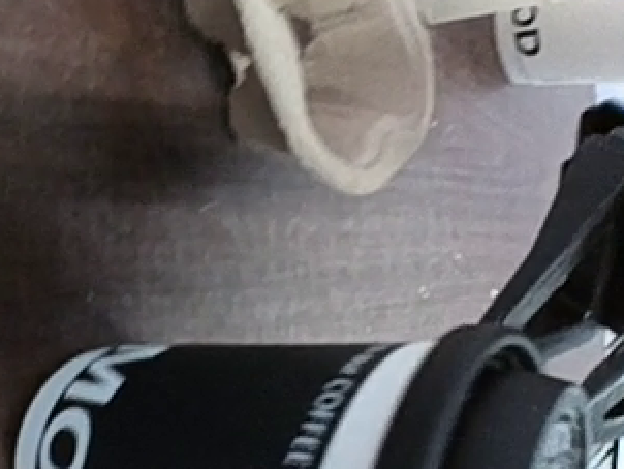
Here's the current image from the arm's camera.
How far away from the viewer does the surface at (23, 11) sit? (in cm) -> Its depth is about 17.0 cm.
What's the difference between how far the surface at (602, 277) is and how far the surface at (94, 428) is from the camera? (in cm) -> 6.3 cm more distance.
Which is further into the scene, the surface at (341, 393) or the surface at (11, 255)? -> The surface at (11, 255) is the farther one.
Report the point-to-point distance between the surface at (534, 418) and the surface at (94, 428). (in cm) -> Around 9.2 cm.
So is the surface at (420, 166) further from the camera than 50 cm, would you say? Reply YES or NO. -> NO
